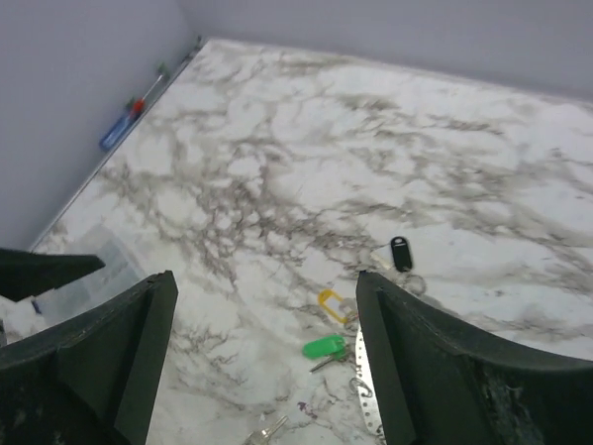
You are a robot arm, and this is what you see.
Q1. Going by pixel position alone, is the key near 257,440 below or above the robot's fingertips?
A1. below

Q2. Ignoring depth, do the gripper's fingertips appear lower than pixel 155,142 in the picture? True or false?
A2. true

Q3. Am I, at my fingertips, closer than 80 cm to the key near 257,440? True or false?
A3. true

